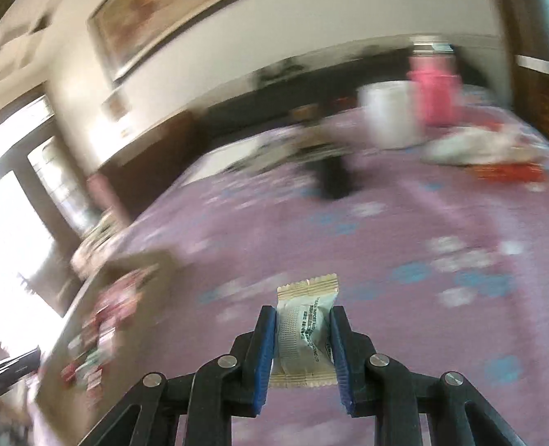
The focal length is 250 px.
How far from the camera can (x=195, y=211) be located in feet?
1.52

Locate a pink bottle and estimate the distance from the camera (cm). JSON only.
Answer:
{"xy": [436, 88], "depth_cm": 34.2}

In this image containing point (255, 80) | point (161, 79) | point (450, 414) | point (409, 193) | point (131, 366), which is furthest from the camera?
point (161, 79)

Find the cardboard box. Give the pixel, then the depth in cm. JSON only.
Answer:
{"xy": [146, 260], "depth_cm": 34.2}

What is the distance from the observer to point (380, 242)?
0.758 ft

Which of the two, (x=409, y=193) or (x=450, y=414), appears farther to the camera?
(x=409, y=193)

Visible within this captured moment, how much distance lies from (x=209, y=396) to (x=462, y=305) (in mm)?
183

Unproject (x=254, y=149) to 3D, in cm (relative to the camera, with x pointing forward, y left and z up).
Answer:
(60.3, 5.0, 18.0)

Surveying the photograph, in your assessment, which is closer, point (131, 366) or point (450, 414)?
point (450, 414)

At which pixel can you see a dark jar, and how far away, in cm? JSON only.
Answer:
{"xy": [335, 170], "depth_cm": 29.3}

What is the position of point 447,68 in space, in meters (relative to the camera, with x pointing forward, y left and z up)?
(0.312, -0.296, 0.292)

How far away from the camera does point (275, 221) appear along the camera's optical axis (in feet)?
1.06

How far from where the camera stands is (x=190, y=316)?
0.25 metres

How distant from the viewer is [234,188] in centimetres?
47.3

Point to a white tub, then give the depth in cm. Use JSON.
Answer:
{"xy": [390, 114], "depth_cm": 33.7}

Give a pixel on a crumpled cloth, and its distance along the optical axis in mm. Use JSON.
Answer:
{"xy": [471, 149], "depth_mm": 231}

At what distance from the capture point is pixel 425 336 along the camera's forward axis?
142mm

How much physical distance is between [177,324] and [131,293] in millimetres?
102

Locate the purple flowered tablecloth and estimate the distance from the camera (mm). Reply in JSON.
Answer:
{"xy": [438, 227], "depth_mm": 213}

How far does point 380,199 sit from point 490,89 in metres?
1.40

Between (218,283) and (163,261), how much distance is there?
8.1 centimetres

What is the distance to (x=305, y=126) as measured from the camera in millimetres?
439

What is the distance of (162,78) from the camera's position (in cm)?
171.6
